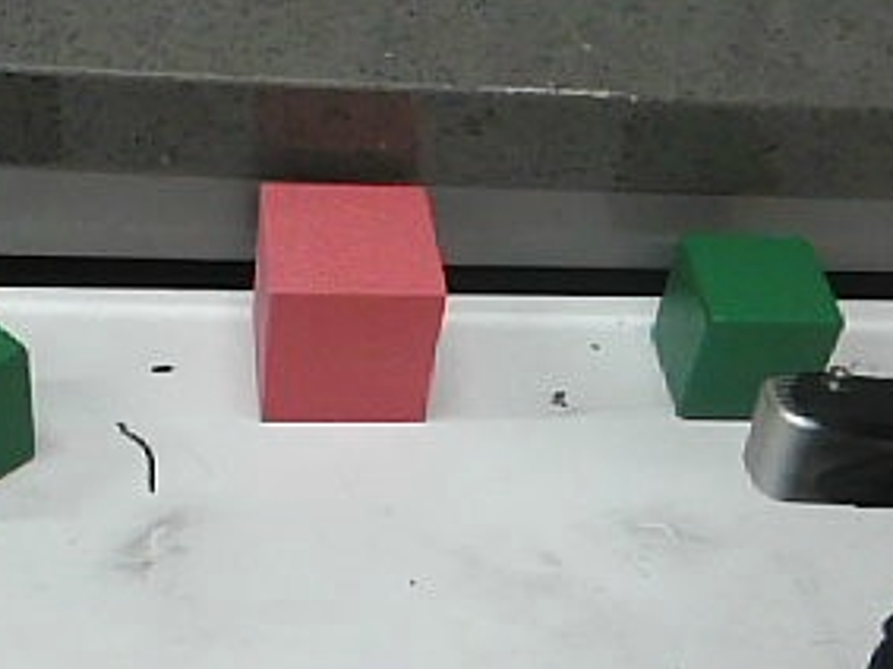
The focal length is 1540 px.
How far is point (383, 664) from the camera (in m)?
0.474
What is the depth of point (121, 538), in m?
0.500
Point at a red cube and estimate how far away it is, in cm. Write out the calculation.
Position in the image: (348, 263)
Endpoints: (350, 187), (350, 421)
Size in pixels = 421 - 187 = 234 px
Real size ~ 8.2 cm
Depth = focal length * real size / size in pixels = 1540 * 8.2 / 234 = 54.0 cm
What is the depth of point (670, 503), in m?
0.537
